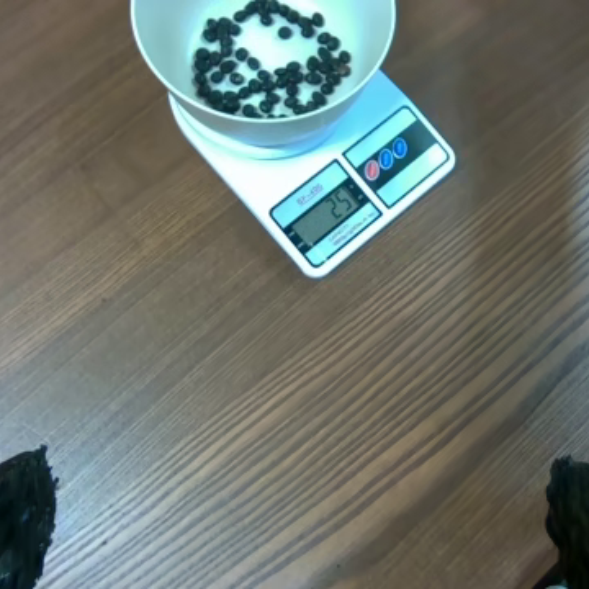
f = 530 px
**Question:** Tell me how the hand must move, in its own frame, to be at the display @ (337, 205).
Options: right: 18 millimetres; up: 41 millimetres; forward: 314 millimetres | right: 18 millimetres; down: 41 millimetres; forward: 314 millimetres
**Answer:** right: 18 millimetres; down: 41 millimetres; forward: 314 millimetres

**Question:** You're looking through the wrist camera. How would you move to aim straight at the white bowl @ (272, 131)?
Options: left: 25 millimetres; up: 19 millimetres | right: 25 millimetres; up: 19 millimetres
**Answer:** left: 25 millimetres; up: 19 millimetres

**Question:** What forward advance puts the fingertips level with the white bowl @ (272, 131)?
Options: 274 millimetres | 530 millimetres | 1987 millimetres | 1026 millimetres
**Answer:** 274 millimetres

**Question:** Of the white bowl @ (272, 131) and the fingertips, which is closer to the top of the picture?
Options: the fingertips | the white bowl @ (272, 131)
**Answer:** the white bowl @ (272, 131)

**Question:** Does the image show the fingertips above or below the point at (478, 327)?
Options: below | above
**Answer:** below

